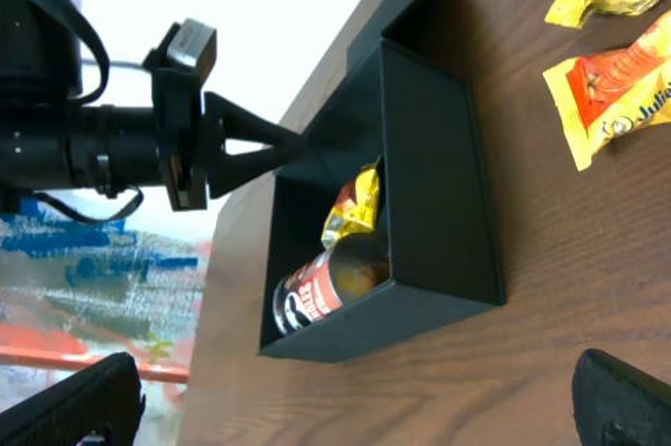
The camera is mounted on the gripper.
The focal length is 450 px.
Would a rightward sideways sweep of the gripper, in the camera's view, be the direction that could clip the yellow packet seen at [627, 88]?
yes
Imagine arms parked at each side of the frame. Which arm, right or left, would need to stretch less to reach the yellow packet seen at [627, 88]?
right
